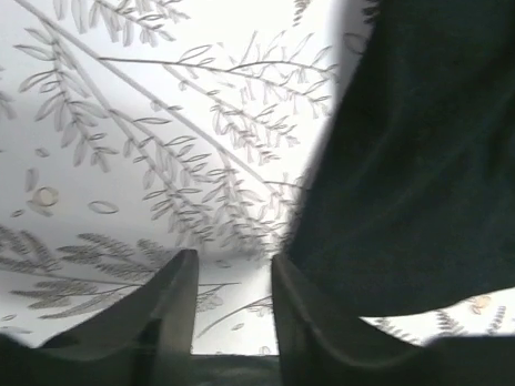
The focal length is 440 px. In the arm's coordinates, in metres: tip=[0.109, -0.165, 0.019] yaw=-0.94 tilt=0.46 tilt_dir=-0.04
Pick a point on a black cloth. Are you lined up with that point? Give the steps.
Black cloth: pixel (454, 194)
Going straight down, the gripper lands at: (225, 253)
Offset right in the picture ~ 0.086 m
Offset up in the picture ~ 0.015 m
Picture right, in the arm's axes = (cos(yaw), sin(yaw)) = (cos(-0.94), sin(-0.94)) = (0.590, -0.808)
Picture up, in the arm's axes = (-sin(yaw), cos(yaw)) = (0.808, 0.590)
Move = offset right * picture right + offset up * picture up = 0.086 * (0.590, -0.808) + 0.015 * (0.808, 0.590) = (0.063, -0.061) m
New position = tip + move = (0.109, -0.165) + (0.063, -0.061) = (0.172, -0.226) m
Length of the move = sqrt(0.063**2 + (-0.061)**2) = 0.088 m
Lined up (within 0.02 m)? 0.088 >= 0.02, so no
